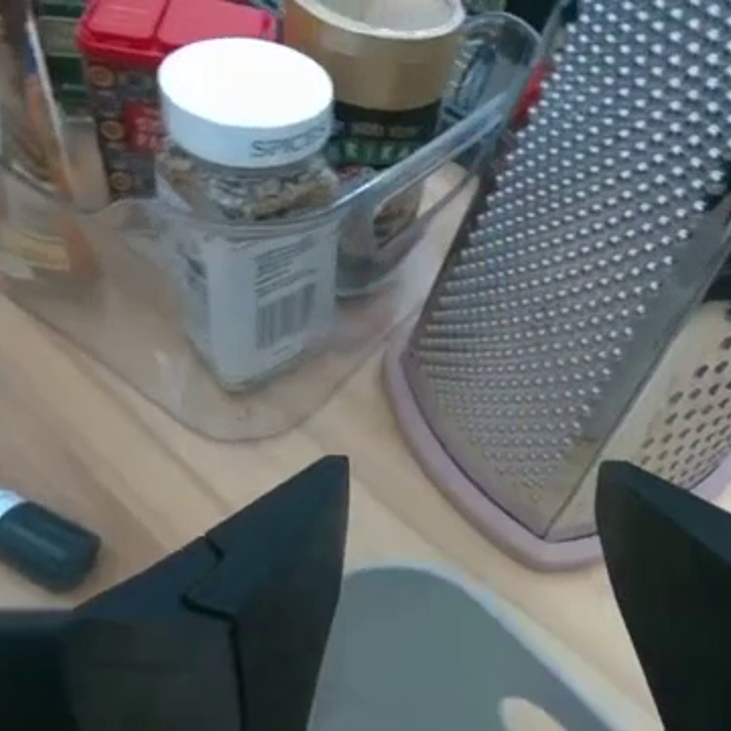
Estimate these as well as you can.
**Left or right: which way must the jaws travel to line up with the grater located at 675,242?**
right

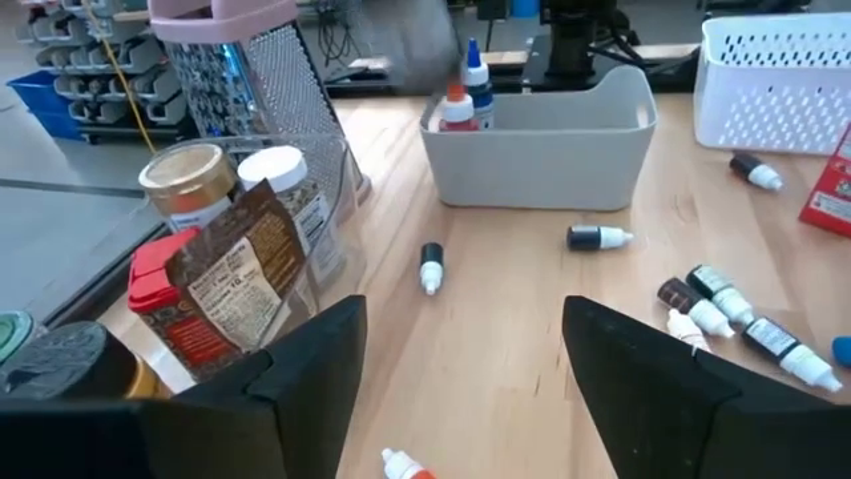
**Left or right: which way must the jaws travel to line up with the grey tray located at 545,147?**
right

